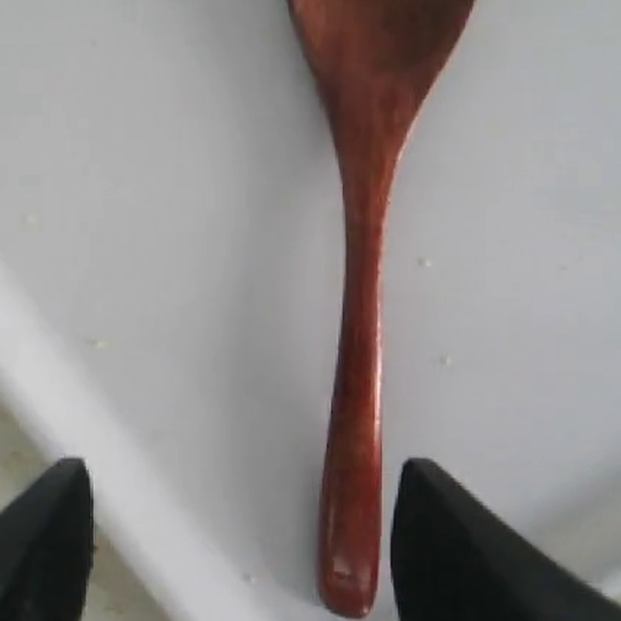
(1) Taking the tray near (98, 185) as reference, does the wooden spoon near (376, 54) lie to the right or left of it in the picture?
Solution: right
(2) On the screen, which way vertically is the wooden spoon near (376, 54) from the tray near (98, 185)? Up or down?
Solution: up
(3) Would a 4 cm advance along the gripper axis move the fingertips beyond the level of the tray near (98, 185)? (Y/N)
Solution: N
